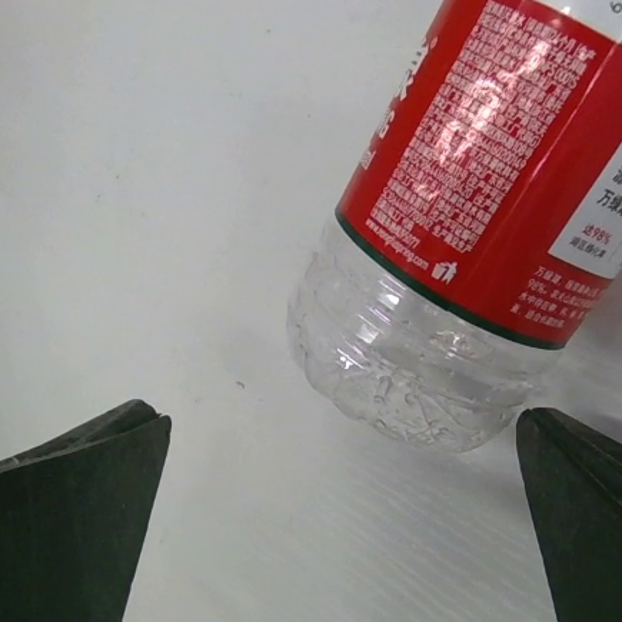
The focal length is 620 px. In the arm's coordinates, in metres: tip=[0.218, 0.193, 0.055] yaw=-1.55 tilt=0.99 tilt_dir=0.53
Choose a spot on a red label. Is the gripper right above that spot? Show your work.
Red label: pixel (525, 96)
Where the gripper would land: (439, 393)
Gap right in the picture ≈ 0.049 m
Gap up in the picture ≈ 0.063 m
Picture right, in the arm's axes = (cos(yaw), sin(yaw)) = (cos(-1.55), sin(-1.55)) = (0.021, -1.000)
Picture up, in the arm's axes = (-sin(yaw), cos(yaw)) = (1.000, 0.021)
Move = gap right · picture right + gap up · picture up = 0.049 · (0.021, -1.000) + 0.063 · (1.000, 0.021) = (0.064, -0.048) m
New position = tip + move = (0.218, 0.193) + (0.064, -0.048) = (0.282, 0.145) m
Length of the move = √(0.064² + (-0.048)²) = 0.080 m
Lined up (within 0.02 m)? 0.080 ≥ 0.02, so no
